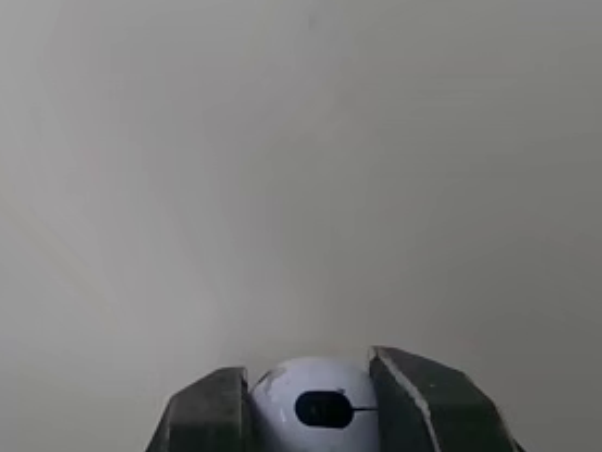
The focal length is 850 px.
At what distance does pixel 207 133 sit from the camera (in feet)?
0.358

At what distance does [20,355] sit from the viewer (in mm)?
111

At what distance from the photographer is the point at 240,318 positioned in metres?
0.110

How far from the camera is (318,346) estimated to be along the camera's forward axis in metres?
0.110

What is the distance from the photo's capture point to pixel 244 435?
0.255 ft

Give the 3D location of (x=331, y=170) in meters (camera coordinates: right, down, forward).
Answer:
(0.004, -0.007, 0.109)

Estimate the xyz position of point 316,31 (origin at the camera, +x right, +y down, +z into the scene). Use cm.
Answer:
(0.2, -2.4, 10.7)

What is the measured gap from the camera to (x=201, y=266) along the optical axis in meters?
0.110

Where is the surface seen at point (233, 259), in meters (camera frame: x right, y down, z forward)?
(-0.009, 0.004, 0.110)

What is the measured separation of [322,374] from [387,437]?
0.010m

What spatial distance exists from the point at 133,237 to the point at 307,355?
2.7cm

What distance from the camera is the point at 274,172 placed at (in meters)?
0.109

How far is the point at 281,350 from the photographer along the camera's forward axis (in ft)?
0.361

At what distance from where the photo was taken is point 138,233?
11.0 centimetres
